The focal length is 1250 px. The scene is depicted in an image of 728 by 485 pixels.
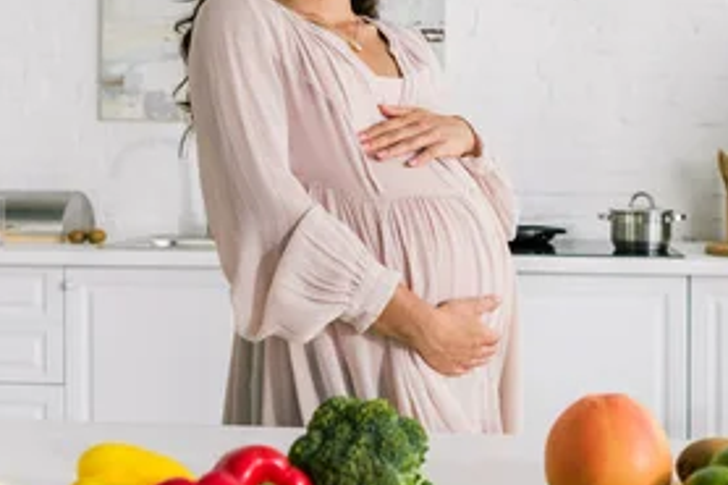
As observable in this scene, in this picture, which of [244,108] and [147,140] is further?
[147,140]

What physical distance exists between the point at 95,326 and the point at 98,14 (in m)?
1.18

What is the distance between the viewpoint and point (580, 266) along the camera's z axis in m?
3.50

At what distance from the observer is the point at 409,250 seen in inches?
72.2

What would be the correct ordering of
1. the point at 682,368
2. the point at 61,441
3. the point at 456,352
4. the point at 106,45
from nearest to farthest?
1. the point at 61,441
2. the point at 456,352
3. the point at 682,368
4. the point at 106,45

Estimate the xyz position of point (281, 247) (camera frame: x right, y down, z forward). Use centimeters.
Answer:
(-11, 1, 173)

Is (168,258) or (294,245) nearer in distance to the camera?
(294,245)

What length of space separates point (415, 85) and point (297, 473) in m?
1.03

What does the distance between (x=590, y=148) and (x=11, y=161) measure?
6.54 feet

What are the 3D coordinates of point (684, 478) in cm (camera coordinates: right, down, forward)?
(30, 22, 117)

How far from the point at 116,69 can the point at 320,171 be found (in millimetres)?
2644

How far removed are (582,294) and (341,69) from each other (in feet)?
6.17

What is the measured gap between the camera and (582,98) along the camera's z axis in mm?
4140

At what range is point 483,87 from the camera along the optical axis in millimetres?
4181

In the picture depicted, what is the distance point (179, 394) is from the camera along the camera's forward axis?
12.3 ft

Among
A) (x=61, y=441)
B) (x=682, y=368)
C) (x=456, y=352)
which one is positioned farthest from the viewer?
(x=682, y=368)

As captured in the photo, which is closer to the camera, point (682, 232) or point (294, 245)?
point (294, 245)

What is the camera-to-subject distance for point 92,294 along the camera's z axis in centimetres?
377

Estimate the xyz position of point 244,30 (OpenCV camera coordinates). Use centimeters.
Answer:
(-17, -30, 177)

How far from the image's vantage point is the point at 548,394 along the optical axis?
358cm

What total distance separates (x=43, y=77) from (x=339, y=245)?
2921 mm

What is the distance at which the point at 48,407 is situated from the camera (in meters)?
3.80

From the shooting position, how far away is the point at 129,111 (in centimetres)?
432
